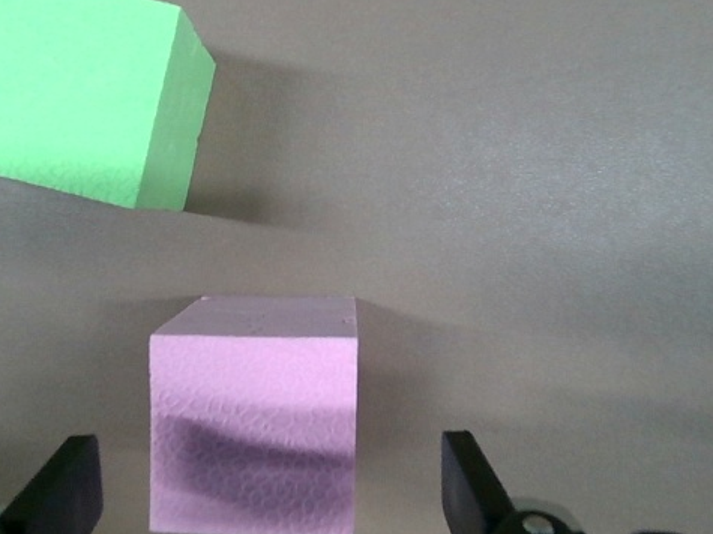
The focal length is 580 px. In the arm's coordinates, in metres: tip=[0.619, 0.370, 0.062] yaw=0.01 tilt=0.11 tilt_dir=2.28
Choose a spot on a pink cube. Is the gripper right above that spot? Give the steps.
Pink cube: pixel (255, 414)
Where the gripper would land: (276, 429)
Gap right in the picture ≈ -0.006 m
Gap up in the picture ≈ 0.004 m
Picture right, in the arm's axes = (cos(yaw), sin(yaw)) = (cos(0.01), sin(0.01)) = (1.000, 0.010)
Picture up, in the arm's axes = (-sin(yaw), cos(yaw)) = (-0.010, 1.000)
Move = gap right × picture right + gap up × picture up = -0.006 × (1.000, 0.010) + 0.004 × (-0.010, 1.000) = (-0.006, 0.004) m
Target = tip + move = (0.619, 0.370) + (-0.006, 0.004) = (0.613, 0.374) m
Distance to move = √((-0.006)² + 0.004²) = 0.007 m
Lined up (within 0.02 m)? 0.007 < 0.02, so yes
